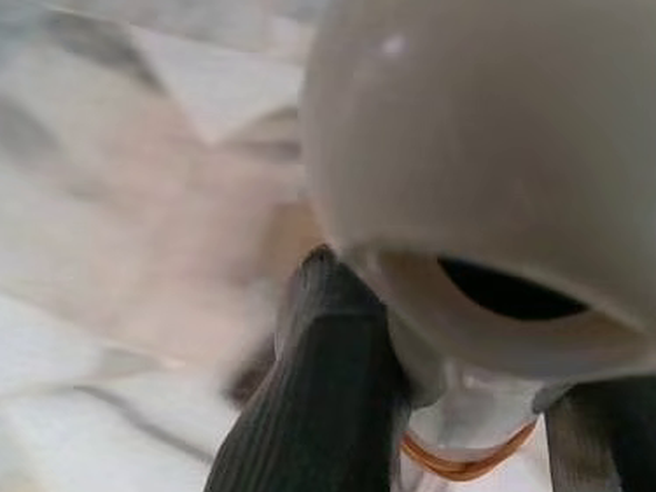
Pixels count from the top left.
A string stretched from the surface at (495, 35) to the surface at (163, 368) would measure 81.5cm.
Of the surface at (245, 167) and the surface at (32, 489), the one with the larger depth is the surface at (245, 167).
The estimated distance from the surface at (49, 102) to the surface at (245, 167) is 27.8cm.
Seen from the camera, of the surface at (165, 118) and the surface at (163, 368) the further one is the surface at (165, 118).
In the real scene, the surface at (32, 489) and the surface at (165, 118) are separated by 47.8cm, point to point.
The distance from the camera to the surface at (495, 35) comes out to 6.6cm.
The distance from the camera to the surface at (432, 443) is 9.7cm.
The estimated depth of the surface at (49, 102) from the camera is 99.2cm.
